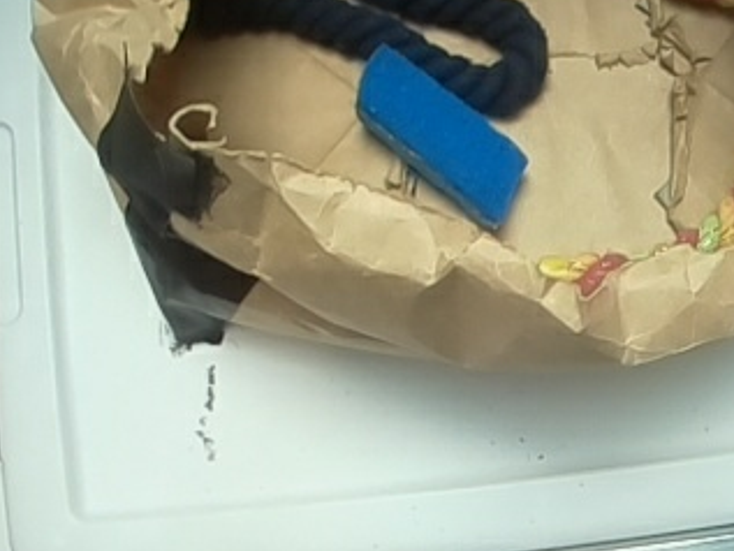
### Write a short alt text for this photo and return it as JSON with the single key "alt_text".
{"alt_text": "An open brown paper bag on a white surface, holding a blue block, a thick dark rope and some small colourful pieces."}

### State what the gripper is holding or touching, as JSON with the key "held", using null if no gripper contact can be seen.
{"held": null}

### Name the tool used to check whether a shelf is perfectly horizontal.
A spirit level

### Please report the distance between the lens and point (325,496).
28.8 cm

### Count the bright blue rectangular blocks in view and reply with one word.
One

### How far does the blue sponge seen at (438,130) lie from the point of view of this shot?
28.2 cm

### Distance between point (248,385) and point (272,70) please
12.4 cm

